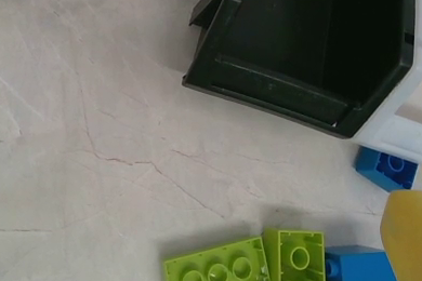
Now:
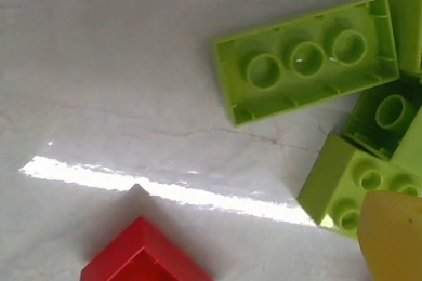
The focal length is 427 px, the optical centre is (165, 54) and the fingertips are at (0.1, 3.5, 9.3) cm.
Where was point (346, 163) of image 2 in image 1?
out of view
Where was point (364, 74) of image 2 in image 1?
out of view
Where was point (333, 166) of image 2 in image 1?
out of view
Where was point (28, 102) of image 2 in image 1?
out of view
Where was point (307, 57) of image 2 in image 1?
[218, 274]
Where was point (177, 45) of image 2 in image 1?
[141, 263]
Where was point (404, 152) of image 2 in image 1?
out of view
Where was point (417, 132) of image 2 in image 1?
out of view
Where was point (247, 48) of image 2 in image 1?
[183, 266]
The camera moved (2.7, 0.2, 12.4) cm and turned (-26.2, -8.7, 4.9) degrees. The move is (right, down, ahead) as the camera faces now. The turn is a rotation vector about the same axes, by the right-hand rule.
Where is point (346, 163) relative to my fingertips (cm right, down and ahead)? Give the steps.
In image 1: out of view, so can't triangulate
Depth ≈ 15.2 cm
Right of the camera = (x - centre x) × depth / focal length = (346 - 165) × 15.2 / 427 = 6.4 cm
Down from the camera = (y - centre y) × depth / focal length = (163 - 54) × 15.2 / 427 = 3.9 cm
Offset = (right, down, depth) - fingertips = (6.4, 3.9, 15.2) - (0.1, 3.5, 9.3) = (6.3, 0.4, 5.9) cm
Would the fingertips close on that exact spot? no
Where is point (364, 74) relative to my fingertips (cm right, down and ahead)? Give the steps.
In image 1: out of view, so can't triangulate
Depth ≈ 15.5 cm
Right of the camera = (x - centre x) × depth / focal length = (364 - 165) × 15.5 / 427 = 7.2 cm
Down from the camera = (y - centre y) × depth / focal length = (74 - 54) × 15.5 / 427 = 0.7 cm
Offset = (right, down, depth) - fingertips = (7.2, 0.7, 15.5) - (0.1, 3.5, 9.3) = (7.1, -2.8, 6.2) cm
Would the fingertips close on that exact spot? no
